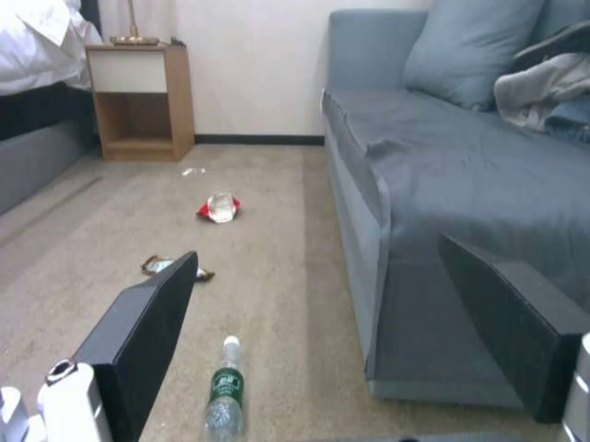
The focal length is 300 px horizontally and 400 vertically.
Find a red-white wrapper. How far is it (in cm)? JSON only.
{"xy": [219, 207], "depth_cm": 109.8}
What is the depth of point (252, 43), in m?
1.76
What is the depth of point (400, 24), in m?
1.54
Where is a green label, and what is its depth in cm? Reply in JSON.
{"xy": [225, 393], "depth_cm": 48.0}
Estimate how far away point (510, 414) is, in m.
0.53
